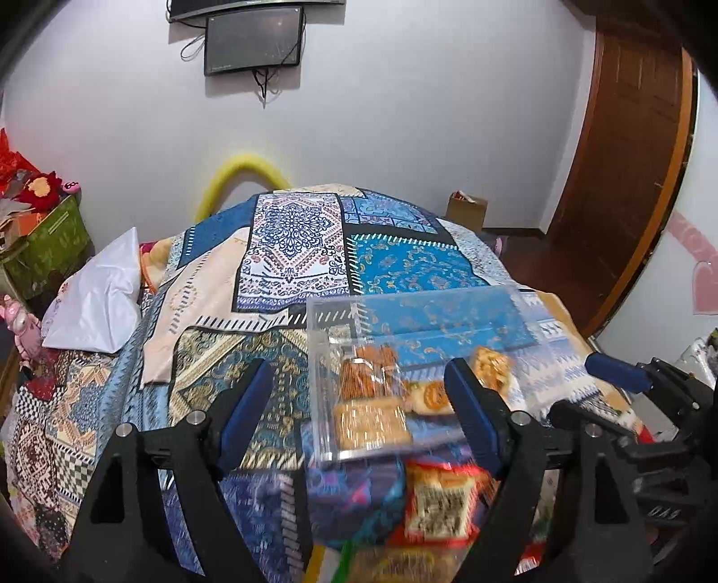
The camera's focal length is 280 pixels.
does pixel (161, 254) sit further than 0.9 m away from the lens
No
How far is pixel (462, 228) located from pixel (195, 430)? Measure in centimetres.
64.4
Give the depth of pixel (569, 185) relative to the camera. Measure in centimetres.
148.9
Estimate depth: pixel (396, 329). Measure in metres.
0.341
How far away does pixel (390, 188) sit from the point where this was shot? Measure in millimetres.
1368
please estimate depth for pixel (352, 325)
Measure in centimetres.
34.5
